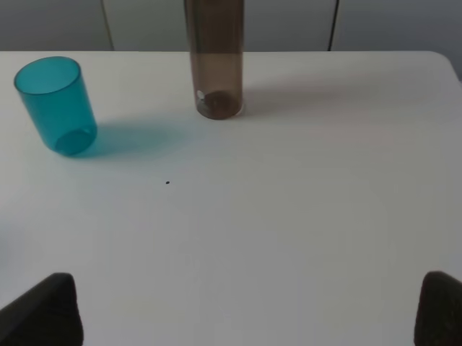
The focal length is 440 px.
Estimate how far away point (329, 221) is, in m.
0.46
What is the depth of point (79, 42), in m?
0.85
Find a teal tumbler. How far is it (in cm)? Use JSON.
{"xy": [55, 105], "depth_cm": 48.4}
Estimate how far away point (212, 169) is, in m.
0.52
